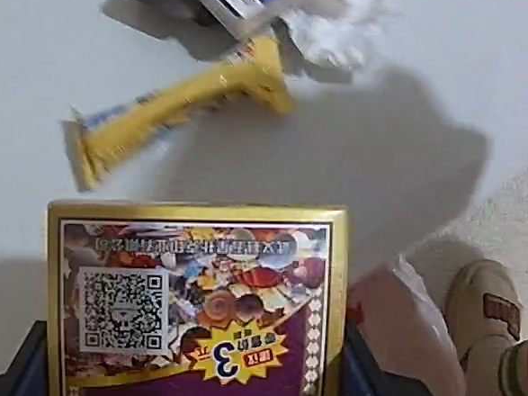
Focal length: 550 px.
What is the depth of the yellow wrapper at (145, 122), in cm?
25.8
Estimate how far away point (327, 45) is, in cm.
25.5
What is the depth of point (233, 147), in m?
0.265
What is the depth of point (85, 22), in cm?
29.7
